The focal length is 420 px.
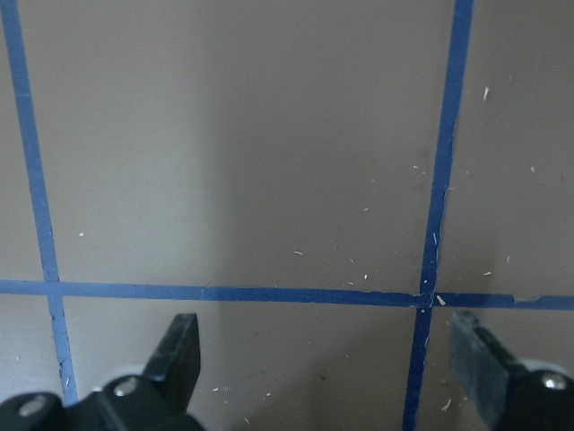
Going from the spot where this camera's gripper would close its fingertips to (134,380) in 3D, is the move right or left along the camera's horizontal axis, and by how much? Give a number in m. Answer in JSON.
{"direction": "left", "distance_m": 0.050}

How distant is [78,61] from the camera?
23.2 cm

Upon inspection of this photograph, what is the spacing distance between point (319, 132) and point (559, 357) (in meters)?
0.213

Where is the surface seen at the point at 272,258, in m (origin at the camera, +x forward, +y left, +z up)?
(0.260, 0.014, -0.027)

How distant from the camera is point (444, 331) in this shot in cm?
26.9

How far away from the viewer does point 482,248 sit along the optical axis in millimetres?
252

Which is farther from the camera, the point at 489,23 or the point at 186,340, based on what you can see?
the point at 489,23

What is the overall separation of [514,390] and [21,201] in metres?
0.274

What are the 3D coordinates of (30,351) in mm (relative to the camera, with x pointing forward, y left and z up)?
(287, 181, -94)

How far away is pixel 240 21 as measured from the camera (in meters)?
0.223

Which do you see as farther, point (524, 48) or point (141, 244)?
point (141, 244)

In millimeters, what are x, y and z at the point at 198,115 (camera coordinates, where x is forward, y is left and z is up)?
(237, 54, 56)

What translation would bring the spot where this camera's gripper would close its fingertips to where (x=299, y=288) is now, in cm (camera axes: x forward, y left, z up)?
(10.6, 0.8, -0.8)

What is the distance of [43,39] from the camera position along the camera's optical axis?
22.9cm

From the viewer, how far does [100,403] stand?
9.3 centimetres

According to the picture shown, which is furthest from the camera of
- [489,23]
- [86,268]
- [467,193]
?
[86,268]

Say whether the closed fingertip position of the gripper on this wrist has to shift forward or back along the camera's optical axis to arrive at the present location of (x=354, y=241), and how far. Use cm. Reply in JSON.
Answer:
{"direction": "forward", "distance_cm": 9.6}

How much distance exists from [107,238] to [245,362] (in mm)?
121

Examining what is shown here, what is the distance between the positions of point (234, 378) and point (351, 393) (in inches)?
3.15

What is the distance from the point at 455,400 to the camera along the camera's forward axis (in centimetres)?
28.4

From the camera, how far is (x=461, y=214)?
24.7 centimetres

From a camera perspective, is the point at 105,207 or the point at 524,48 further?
the point at 105,207

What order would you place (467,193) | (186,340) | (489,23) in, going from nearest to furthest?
(186,340) < (489,23) < (467,193)

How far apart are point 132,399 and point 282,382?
20.7cm

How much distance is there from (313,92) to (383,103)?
1.54 inches

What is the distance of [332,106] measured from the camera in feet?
0.764

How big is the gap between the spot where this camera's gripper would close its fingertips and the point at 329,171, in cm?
10.6
